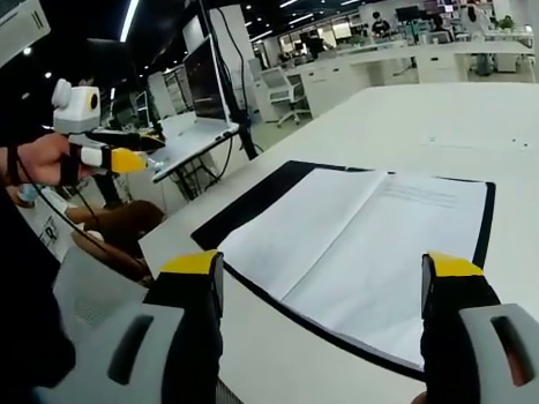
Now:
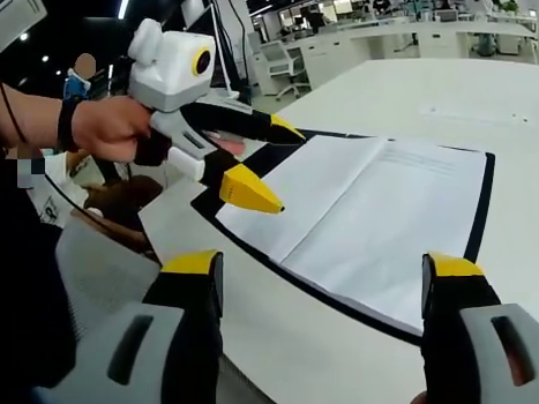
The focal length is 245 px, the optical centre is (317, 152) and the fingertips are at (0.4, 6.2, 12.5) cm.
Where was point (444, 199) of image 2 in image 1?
[445, 232]
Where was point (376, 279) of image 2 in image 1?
[376, 317]
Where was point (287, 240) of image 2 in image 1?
[288, 278]
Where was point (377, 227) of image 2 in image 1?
[377, 265]
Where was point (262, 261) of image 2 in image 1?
[262, 297]
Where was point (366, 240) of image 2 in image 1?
[366, 277]
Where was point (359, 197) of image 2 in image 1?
[359, 234]
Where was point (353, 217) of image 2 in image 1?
[353, 254]
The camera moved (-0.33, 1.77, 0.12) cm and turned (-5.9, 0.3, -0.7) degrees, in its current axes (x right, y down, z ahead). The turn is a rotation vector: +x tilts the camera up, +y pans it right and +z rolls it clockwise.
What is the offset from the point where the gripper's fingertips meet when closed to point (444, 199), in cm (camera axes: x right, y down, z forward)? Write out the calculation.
In image 1: (445, 232)
Lens distortion: too large to triangulate
Depth ≈ 28.4 cm
Right of the camera ≈ 16.6 cm
Down from the camera ≈ 6.1 cm
Offset = (right, down, depth) - fingertips = (16.6, 6.1, 28.4) - (0.4, 6.2, 12.5) = (16.2, -0.1, 15.9) cm
Is that point where the fingertips would close? no
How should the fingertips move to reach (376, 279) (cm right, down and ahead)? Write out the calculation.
In image 1: (376, 317)
Lens distortion: too large to triangulate
Depth ≈ 21.6 cm
Right of the camera ≈ 5.9 cm
Down from the camera ≈ 12.7 cm
Offset = (right, down, depth) - fingertips = (5.9, 12.7, 21.6) - (0.4, 6.2, 12.5) = (5.5, 6.5, 9.1) cm
Is that point where the fingertips would close? no
